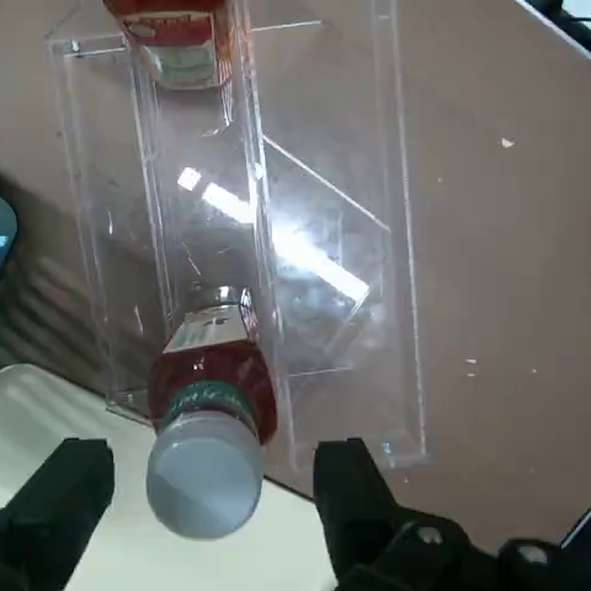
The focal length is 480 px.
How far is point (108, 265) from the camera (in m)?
0.425
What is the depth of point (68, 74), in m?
0.402
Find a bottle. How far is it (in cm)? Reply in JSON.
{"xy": [212, 406], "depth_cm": 18.4}
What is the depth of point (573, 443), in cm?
45.7
